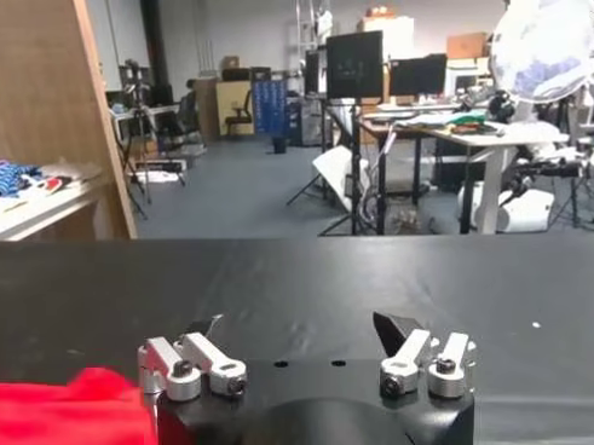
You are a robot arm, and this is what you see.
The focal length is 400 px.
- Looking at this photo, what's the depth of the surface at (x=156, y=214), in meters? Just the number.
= 3.486
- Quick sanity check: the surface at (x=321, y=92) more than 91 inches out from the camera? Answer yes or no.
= yes
